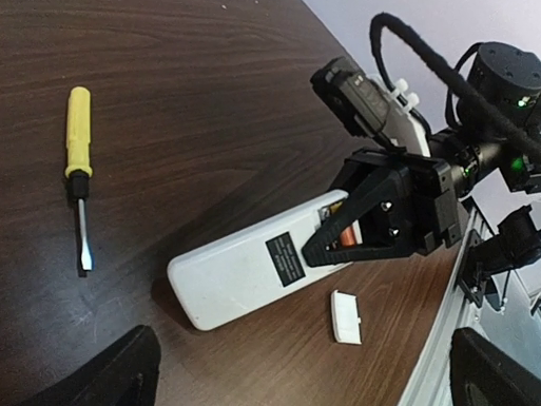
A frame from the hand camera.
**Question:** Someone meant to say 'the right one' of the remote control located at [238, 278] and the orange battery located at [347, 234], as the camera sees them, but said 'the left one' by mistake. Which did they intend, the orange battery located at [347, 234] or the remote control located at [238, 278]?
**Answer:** the orange battery

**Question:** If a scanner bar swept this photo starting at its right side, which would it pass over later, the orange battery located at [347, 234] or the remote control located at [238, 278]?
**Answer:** the remote control

